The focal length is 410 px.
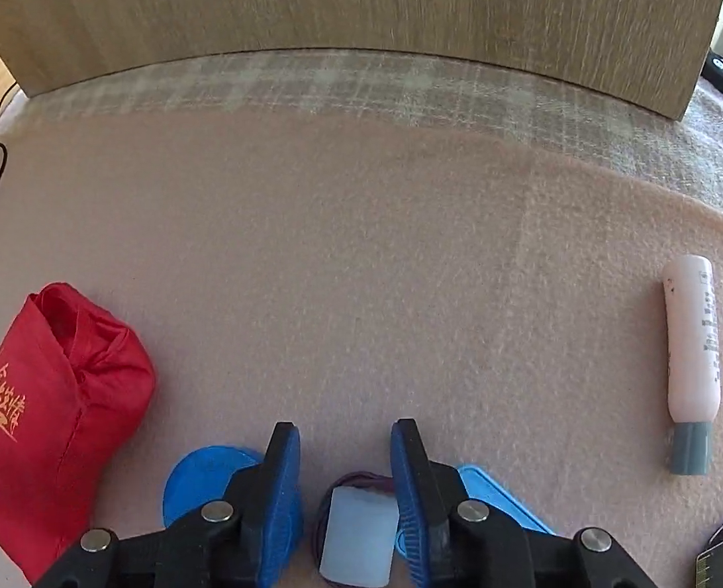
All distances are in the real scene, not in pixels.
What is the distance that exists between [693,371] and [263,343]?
0.488 feet

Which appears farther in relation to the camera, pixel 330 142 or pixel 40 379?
pixel 330 142

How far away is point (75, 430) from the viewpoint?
0.348 feet

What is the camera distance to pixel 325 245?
6.00 inches

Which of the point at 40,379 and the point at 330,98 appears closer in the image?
the point at 40,379

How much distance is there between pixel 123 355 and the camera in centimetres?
12.6

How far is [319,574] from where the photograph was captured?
11.2 centimetres

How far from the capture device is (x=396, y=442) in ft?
0.36

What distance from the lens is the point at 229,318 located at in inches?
5.91

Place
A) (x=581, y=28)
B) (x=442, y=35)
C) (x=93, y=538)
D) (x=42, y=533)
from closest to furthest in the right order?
(x=93, y=538) → (x=42, y=533) → (x=581, y=28) → (x=442, y=35)

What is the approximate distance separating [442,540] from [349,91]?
0.19m

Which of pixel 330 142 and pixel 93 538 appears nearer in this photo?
pixel 93 538

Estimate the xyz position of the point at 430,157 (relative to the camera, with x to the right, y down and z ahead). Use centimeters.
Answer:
(2.8, -5.5, 15.7)

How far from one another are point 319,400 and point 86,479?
9.5cm

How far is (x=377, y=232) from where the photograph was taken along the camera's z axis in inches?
5.92

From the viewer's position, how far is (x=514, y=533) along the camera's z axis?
0.224ft

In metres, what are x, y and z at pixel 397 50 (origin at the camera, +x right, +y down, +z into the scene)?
(0.020, -0.126, 0.184)

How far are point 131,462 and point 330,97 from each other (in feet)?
0.61

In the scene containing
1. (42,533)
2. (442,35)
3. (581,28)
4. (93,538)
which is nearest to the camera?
(93,538)

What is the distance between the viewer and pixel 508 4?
0.460 feet

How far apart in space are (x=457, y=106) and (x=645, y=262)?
0.10m

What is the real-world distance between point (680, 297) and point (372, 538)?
0.413 feet

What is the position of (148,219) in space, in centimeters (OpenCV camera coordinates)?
(-10.3, -3.8, 17.8)
